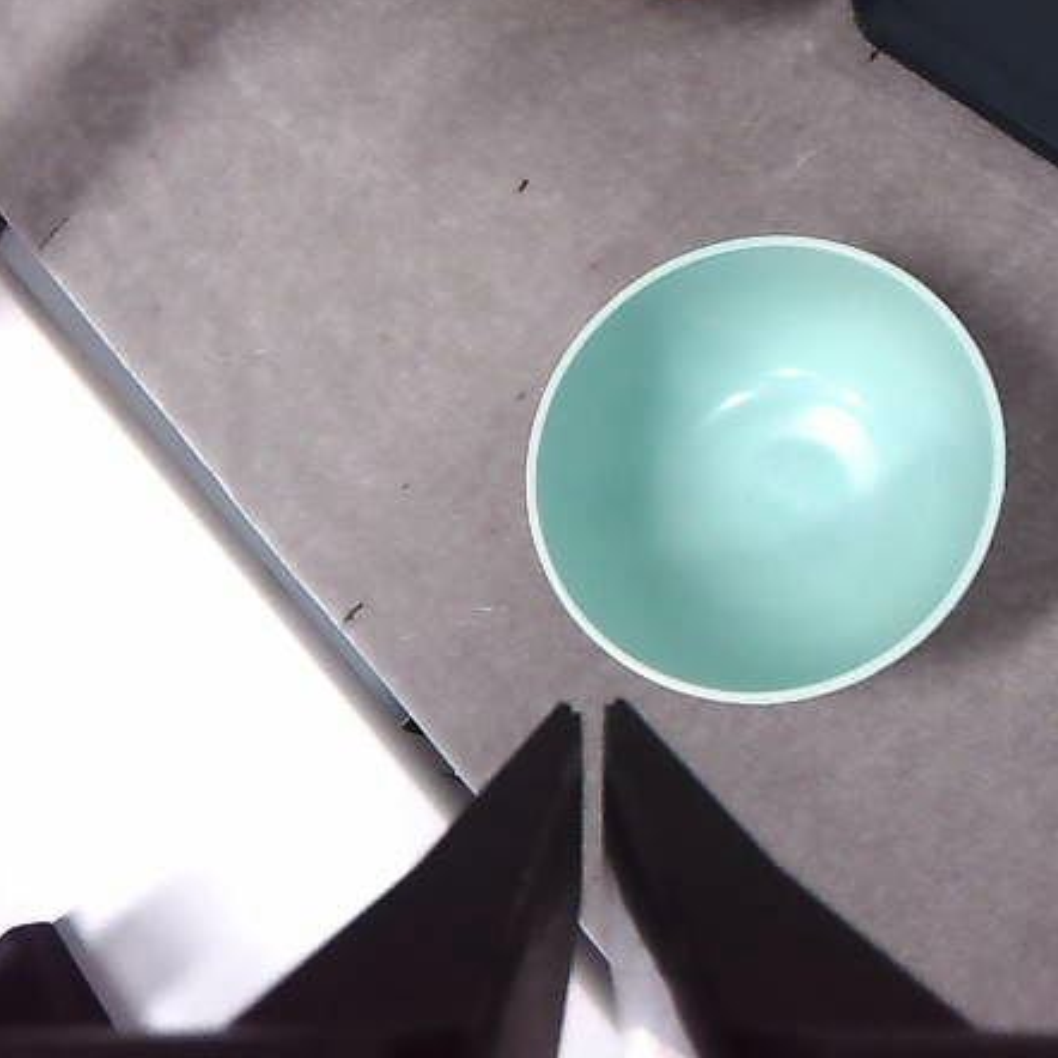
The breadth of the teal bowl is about 4.6 in.
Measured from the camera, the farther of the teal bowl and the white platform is the white platform.
